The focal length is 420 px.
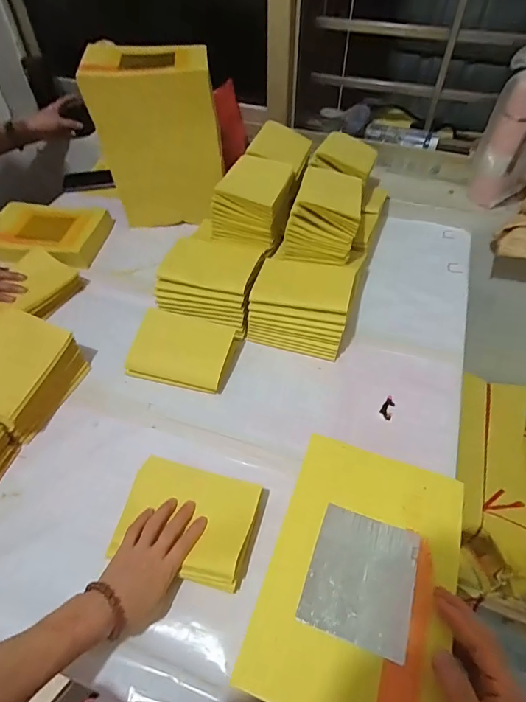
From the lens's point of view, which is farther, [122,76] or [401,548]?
[122,76]

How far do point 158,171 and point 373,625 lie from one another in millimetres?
907

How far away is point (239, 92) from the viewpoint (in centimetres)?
130.5

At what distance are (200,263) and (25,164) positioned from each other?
0.878 meters

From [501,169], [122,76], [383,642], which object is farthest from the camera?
[501,169]

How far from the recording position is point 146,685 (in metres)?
0.461

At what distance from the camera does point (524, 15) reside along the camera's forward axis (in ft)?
6.323

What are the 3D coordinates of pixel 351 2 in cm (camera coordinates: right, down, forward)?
(42.3, -167.1, 203.7)

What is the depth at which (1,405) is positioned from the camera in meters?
0.622

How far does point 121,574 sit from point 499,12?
263.1cm

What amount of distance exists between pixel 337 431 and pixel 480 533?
638 mm

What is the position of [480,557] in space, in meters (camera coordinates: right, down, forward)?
(0.552, 0.523, 1.077)

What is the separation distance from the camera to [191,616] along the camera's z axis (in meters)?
0.502

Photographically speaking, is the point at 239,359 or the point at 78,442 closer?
the point at 78,442

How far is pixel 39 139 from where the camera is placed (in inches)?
49.86

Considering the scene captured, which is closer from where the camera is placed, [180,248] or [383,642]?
[383,642]

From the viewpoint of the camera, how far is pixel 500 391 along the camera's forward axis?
1.244 metres

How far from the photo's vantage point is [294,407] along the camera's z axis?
0.707 metres

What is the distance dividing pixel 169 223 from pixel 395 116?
0.715 metres

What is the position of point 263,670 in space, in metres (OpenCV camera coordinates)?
(0.000, 0.248, 0.330)

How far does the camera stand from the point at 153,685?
46.2cm

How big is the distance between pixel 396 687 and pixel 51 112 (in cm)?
147.3

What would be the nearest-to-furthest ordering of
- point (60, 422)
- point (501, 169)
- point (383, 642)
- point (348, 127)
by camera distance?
point (383, 642) → point (60, 422) → point (501, 169) → point (348, 127)
